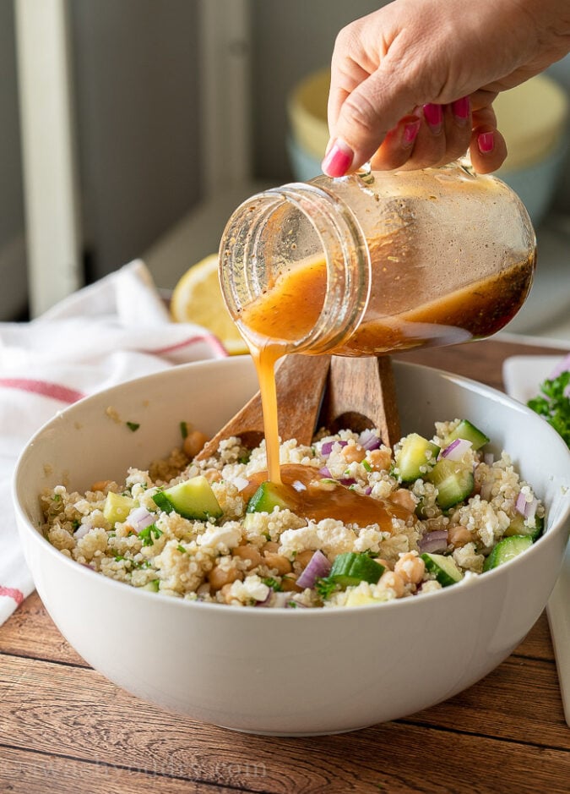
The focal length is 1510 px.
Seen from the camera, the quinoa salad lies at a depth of 552 millimetres.
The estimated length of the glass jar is 126 millimetres.
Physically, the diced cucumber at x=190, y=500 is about 25 millimetres in length.
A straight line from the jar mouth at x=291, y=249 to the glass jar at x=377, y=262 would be 46 millimetres long.
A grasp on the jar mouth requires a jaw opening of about 68 millimetres.
